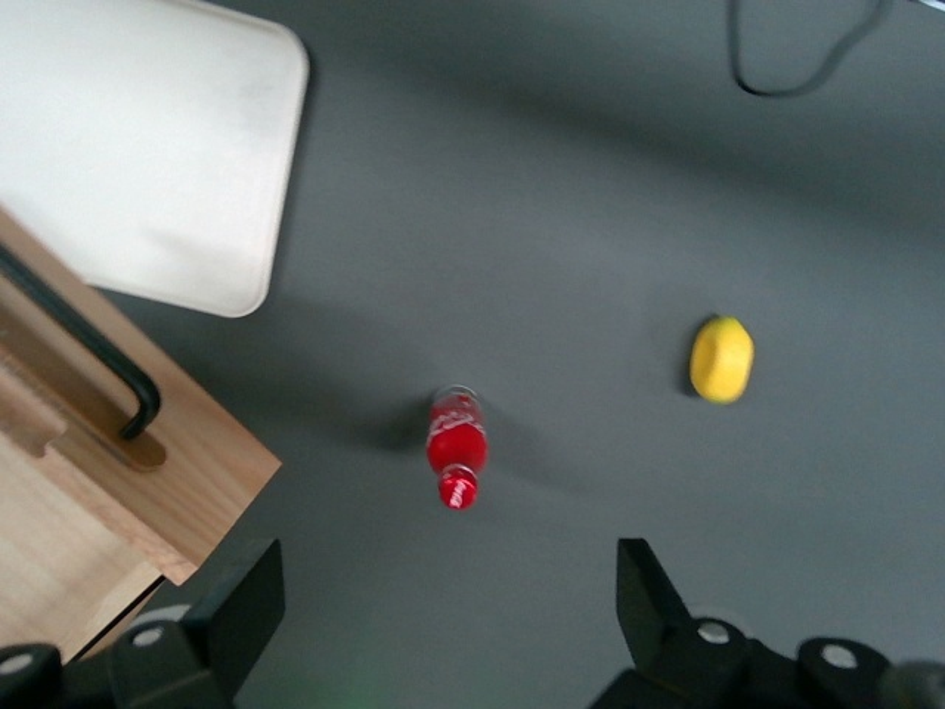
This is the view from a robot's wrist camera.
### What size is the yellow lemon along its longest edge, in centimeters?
8.7

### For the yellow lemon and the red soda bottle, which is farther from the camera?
yellow lemon

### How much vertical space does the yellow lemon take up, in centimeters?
5.1

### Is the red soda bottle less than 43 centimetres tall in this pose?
yes

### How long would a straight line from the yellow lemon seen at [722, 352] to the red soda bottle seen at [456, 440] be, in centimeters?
27.6

